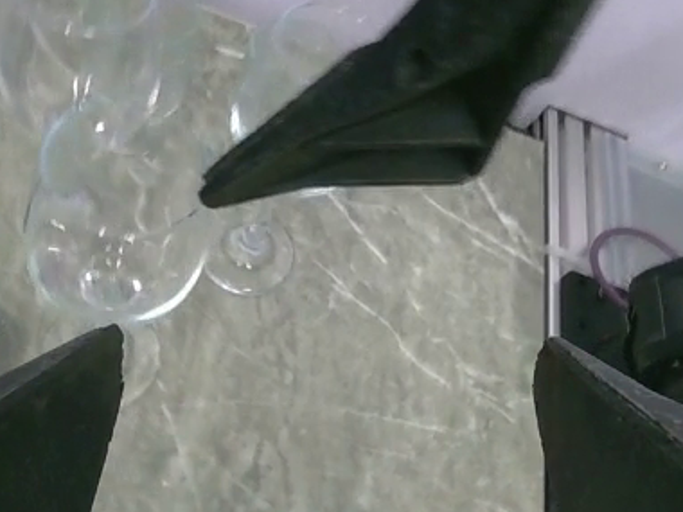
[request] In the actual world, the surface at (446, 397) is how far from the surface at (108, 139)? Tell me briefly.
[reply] My estimate is 0.302 meters.
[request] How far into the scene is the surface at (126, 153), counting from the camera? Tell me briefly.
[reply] 0.504 meters, roughly.
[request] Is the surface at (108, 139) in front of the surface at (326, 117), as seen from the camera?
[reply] no
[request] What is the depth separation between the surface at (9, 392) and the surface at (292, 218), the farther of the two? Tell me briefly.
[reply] Just about 0.419 meters.
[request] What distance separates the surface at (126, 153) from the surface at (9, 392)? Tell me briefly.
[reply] Estimated: 0.421 meters.
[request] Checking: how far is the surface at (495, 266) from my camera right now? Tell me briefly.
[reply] About 0.570 meters from the camera.
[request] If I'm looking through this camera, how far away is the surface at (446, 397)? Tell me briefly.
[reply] It's about 0.494 meters away.
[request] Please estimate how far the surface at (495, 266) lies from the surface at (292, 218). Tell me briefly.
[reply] Estimated: 0.171 meters.
